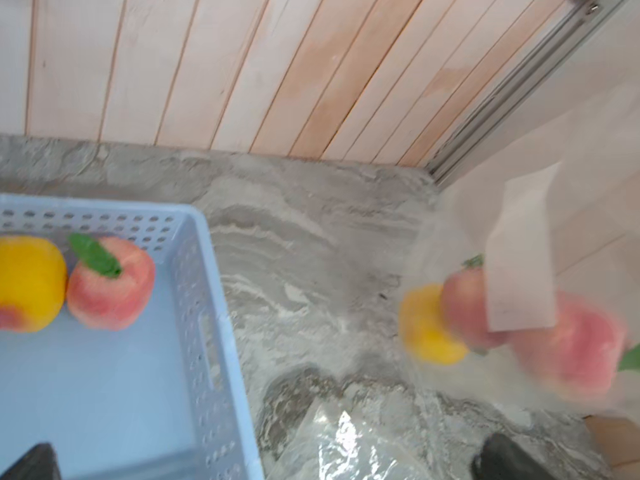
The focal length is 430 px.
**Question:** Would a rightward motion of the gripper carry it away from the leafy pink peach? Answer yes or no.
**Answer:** Yes

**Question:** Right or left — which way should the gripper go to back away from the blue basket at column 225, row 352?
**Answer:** Right

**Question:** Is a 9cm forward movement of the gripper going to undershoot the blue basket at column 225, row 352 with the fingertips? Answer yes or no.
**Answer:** Yes

